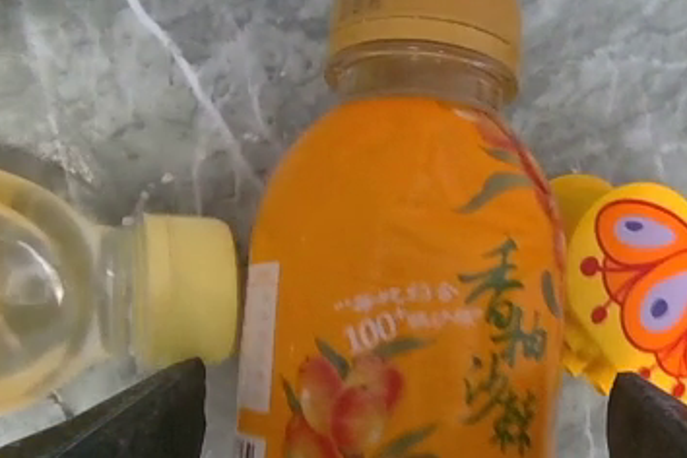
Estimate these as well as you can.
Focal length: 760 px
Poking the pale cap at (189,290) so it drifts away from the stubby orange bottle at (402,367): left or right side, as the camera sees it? Right.
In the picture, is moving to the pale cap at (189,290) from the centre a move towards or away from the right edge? Away from.
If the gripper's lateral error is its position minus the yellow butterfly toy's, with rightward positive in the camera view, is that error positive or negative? Negative.
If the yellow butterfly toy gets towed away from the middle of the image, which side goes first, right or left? Right.
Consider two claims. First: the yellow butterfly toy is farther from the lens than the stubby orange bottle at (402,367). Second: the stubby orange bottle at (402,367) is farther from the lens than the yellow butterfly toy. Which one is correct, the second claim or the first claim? The first claim.
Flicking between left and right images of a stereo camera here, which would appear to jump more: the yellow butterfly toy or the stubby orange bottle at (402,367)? The stubby orange bottle.
